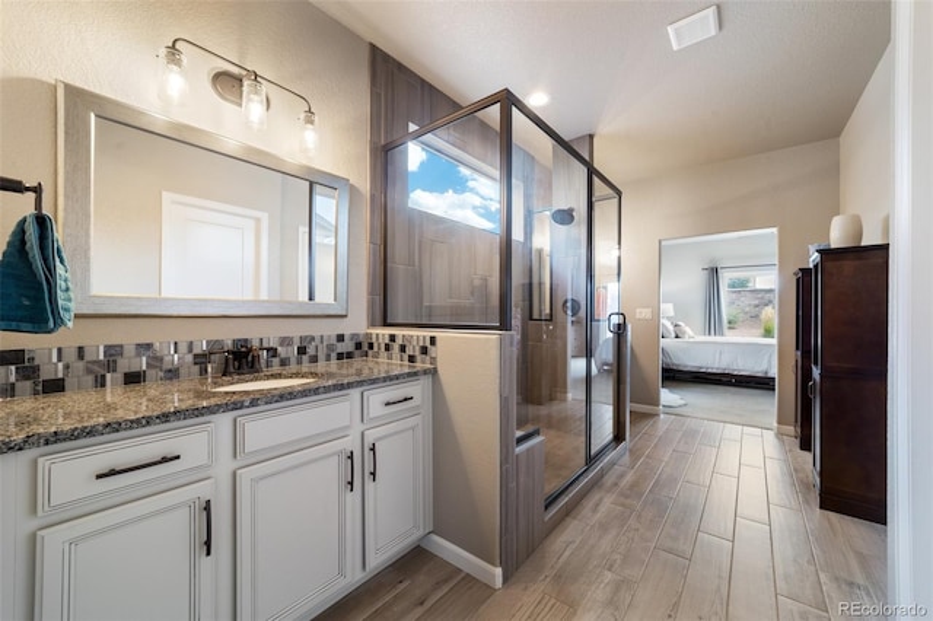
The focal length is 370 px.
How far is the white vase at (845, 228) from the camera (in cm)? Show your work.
Edges: (846, 213), (846, 247)
Physical size ≈ 21.7 cm
Size in the image = 247 - 213 = 34 px
Depth = focal length * physical size / size in the image = 370 * 21.7 / 34 = 236.1 cm
